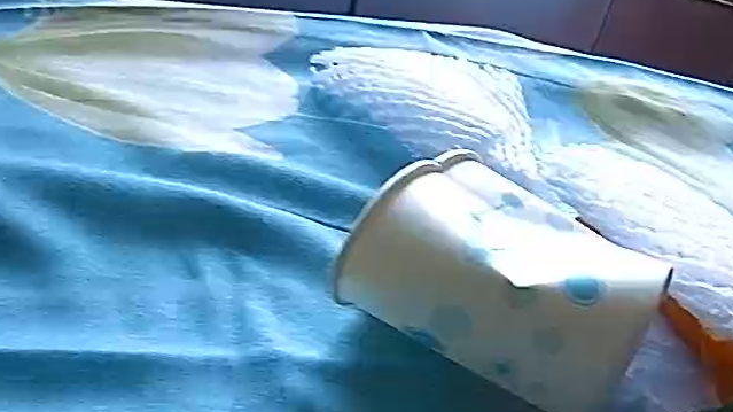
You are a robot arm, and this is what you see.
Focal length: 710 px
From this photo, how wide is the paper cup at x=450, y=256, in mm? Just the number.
78
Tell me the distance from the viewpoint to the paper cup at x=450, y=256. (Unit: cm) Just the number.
17.5
